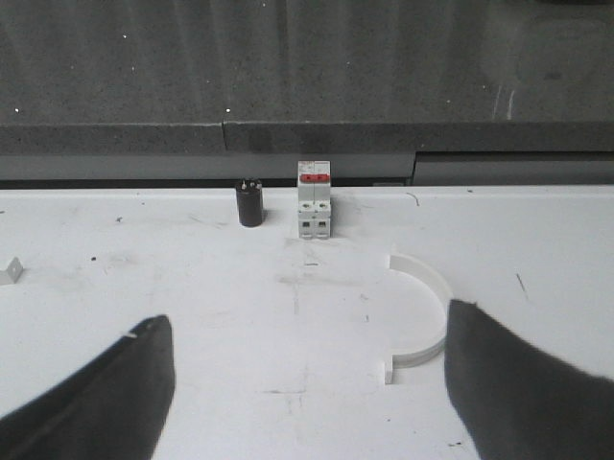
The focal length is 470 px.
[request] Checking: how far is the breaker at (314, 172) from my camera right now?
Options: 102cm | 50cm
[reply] 50cm
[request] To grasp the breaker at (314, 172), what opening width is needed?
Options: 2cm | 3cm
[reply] 3cm
